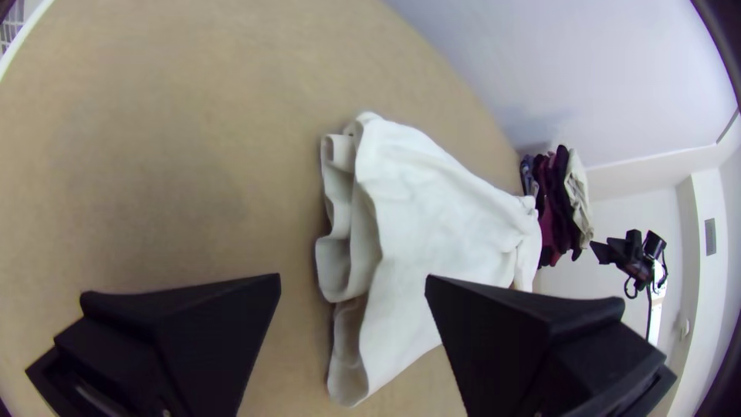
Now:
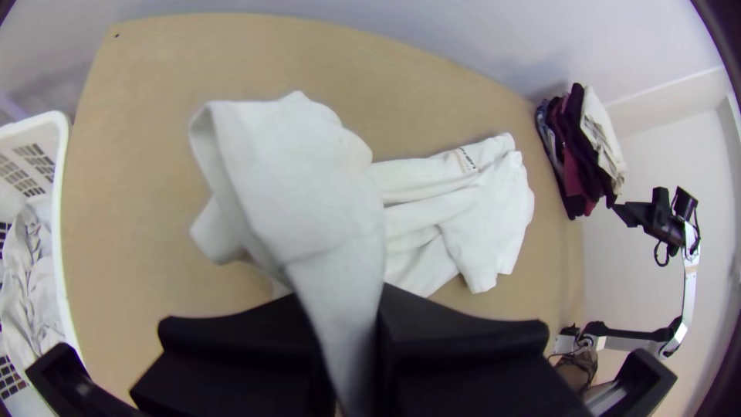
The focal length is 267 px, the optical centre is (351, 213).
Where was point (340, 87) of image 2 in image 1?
[404, 73]
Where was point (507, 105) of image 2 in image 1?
[505, 150]
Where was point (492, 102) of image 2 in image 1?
[497, 143]
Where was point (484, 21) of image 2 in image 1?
[511, 67]
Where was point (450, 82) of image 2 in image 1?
[474, 112]
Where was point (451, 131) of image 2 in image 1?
[476, 157]
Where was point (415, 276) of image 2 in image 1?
hidden
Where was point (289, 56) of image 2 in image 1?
[362, 20]
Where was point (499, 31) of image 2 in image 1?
[518, 80]
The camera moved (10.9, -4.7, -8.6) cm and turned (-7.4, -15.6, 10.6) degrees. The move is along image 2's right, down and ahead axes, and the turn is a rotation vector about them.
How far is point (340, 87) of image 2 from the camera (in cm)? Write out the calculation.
Same point in image 1: (404, 73)
Lens distortion: too large to triangulate
Depth by eye ~ 31.4 cm
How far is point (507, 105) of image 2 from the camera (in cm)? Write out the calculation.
Same point in image 1: (505, 150)
Lens distortion: too large to triangulate
Depth by eye ~ 50.3 cm
